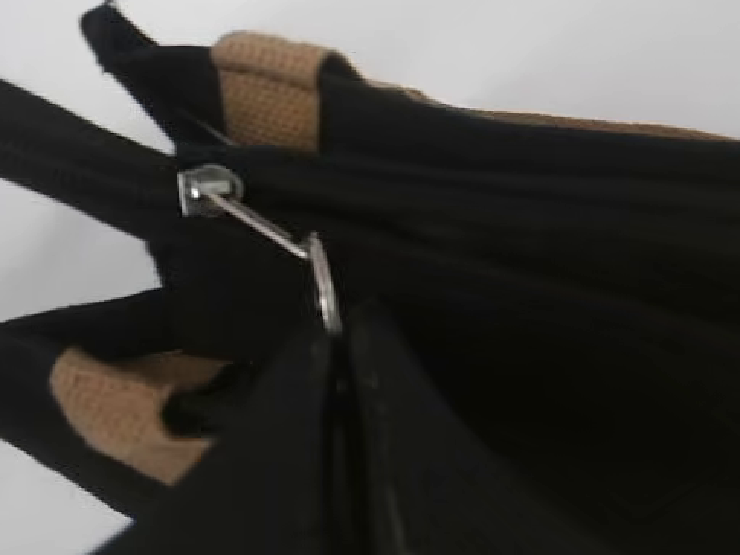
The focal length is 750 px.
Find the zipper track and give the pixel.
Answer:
[501,203]

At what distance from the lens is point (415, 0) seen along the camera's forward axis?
374 millimetres

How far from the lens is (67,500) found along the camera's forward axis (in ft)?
1.171

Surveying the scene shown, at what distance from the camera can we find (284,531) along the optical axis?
0.217 ft

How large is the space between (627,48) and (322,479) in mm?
311

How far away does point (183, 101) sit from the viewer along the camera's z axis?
177 millimetres

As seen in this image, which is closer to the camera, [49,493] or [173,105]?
[173,105]

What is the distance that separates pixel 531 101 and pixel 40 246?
268mm

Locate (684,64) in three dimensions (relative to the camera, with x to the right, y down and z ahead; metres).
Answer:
(0.137, -0.093, 0.325)

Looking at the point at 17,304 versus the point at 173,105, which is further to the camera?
the point at 17,304

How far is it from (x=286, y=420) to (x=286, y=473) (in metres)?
0.010

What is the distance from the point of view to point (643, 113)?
1.067 feet

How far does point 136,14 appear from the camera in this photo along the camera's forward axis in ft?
1.409

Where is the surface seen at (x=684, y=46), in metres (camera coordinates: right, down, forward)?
(0.138, -0.102, 0.327)

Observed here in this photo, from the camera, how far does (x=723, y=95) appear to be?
31.7cm

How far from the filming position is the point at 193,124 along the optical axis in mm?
179

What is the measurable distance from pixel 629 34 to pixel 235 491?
0.322 meters

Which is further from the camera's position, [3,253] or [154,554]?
[3,253]
